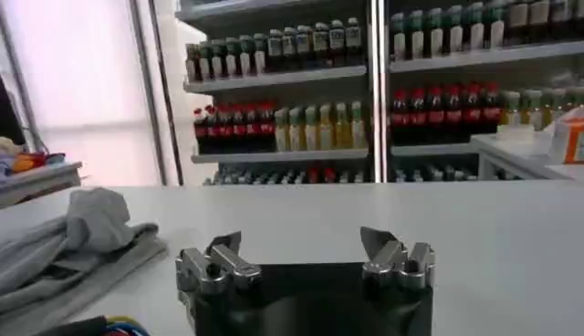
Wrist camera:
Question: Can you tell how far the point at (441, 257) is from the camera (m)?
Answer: About 0.35 m.

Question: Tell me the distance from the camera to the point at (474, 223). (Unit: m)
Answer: About 0.42 m.

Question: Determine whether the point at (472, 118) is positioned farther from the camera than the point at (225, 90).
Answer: No.

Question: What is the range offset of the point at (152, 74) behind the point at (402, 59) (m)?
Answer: About 0.91 m.

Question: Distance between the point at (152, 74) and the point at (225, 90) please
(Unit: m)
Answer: About 0.79 m.

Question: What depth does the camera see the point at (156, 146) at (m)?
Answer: About 2.28 m.

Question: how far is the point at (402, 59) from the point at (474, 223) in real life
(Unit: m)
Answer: About 1.02 m.

